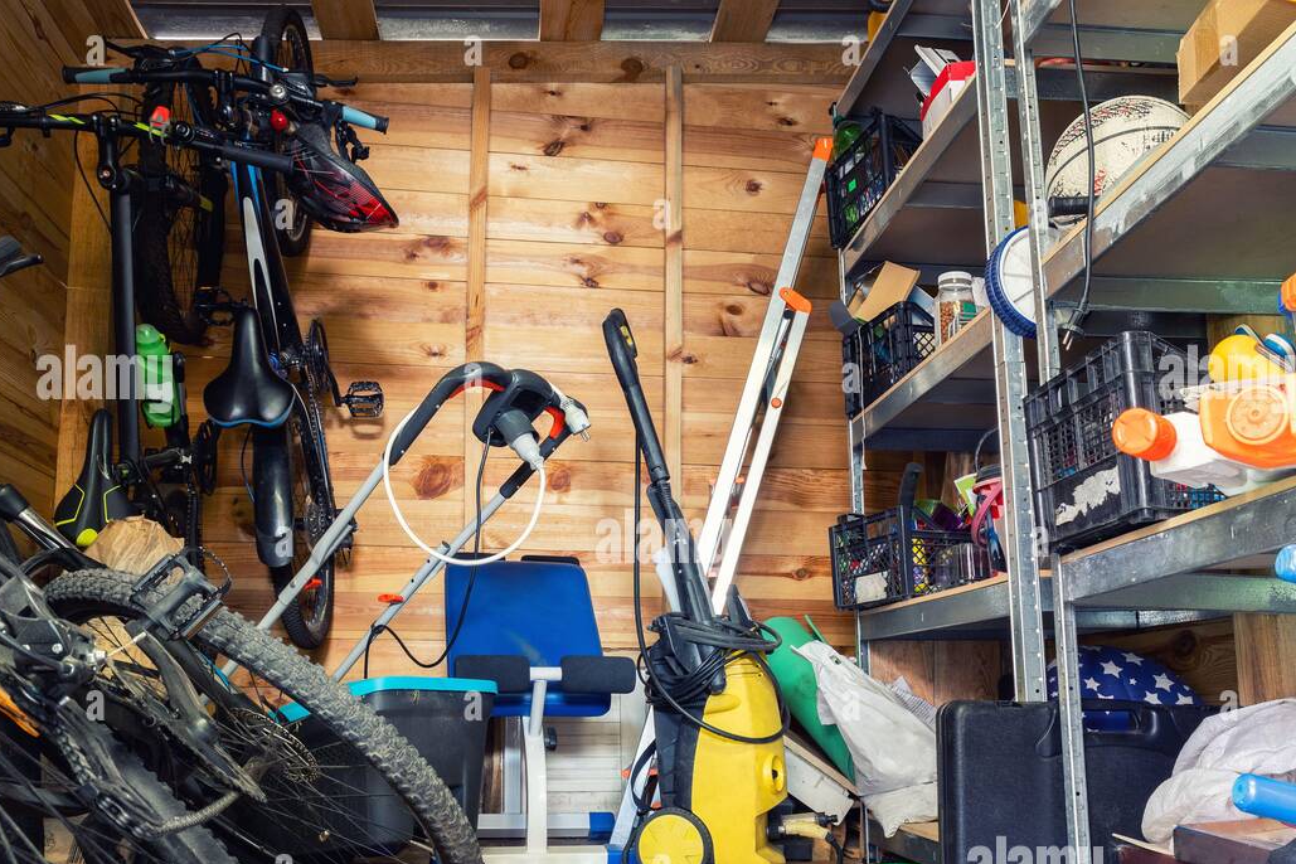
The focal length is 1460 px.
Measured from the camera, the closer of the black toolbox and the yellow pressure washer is the black toolbox.
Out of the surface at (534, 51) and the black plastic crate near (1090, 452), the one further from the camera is the surface at (534, 51).
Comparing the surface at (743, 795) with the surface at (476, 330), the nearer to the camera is the surface at (743, 795).
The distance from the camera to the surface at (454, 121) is 3.61 metres.
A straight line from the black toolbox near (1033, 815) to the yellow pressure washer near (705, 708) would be 0.73 metres long.
